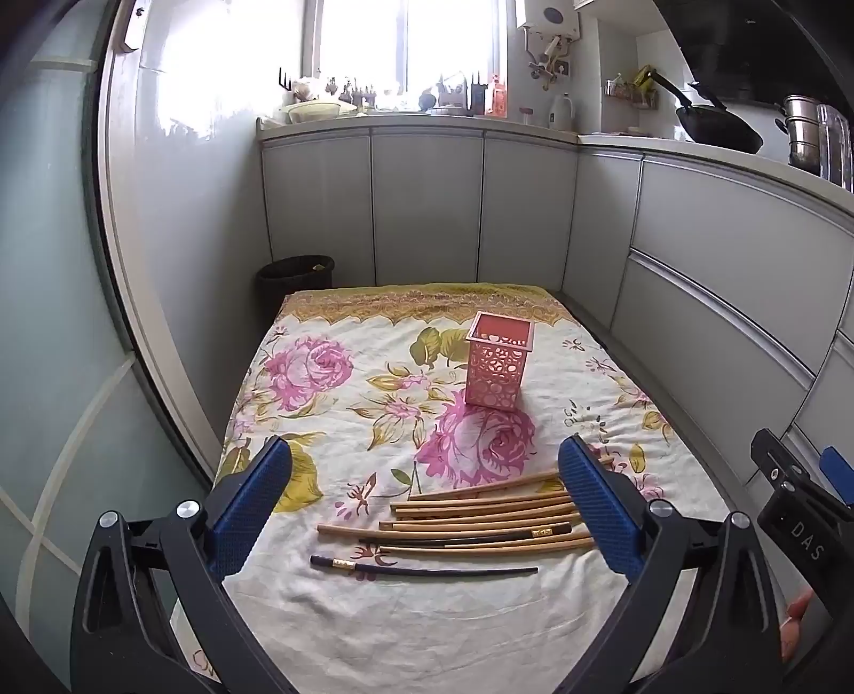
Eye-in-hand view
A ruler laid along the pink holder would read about 12.4 cm.
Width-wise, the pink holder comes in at 6.8 cm.
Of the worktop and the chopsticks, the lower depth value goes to the worktop.
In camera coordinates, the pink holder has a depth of 38.1 cm.
